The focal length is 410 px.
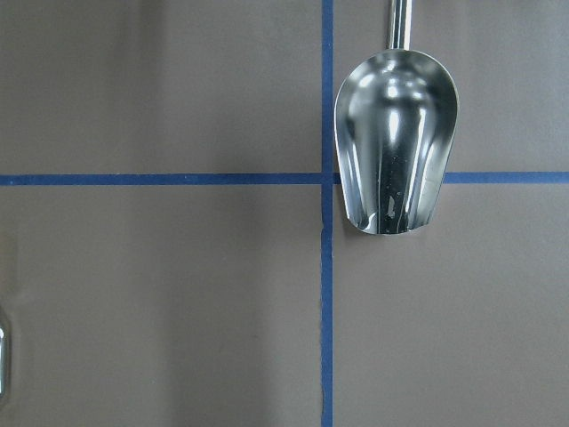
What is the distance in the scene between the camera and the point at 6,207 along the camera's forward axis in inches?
14.86

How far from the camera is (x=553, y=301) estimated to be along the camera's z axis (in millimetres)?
353

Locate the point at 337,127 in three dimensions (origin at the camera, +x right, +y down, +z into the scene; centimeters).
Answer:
(4.2, -6.9, 33.4)

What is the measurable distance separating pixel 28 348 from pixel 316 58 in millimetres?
369

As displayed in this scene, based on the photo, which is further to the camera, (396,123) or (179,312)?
(179,312)

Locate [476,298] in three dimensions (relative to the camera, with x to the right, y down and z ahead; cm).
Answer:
(16.5, 7.5, 35.6)

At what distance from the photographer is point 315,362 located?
1.176ft

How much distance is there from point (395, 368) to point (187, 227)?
220 millimetres

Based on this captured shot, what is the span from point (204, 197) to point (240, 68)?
12.3 centimetres

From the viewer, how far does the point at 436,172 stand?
0.332 metres

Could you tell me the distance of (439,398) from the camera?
352 millimetres

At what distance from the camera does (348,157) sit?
337 millimetres

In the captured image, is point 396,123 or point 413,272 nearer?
point 396,123

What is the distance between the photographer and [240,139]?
0.372 meters

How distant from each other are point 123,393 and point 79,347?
0.057m

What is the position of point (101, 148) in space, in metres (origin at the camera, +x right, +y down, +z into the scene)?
(-0.168, -0.059, 0.377)

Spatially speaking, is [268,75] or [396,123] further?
[268,75]

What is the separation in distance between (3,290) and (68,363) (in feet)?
0.295

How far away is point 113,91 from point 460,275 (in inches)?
13.92

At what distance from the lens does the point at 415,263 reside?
359mm

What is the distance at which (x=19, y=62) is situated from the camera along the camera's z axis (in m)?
0.385
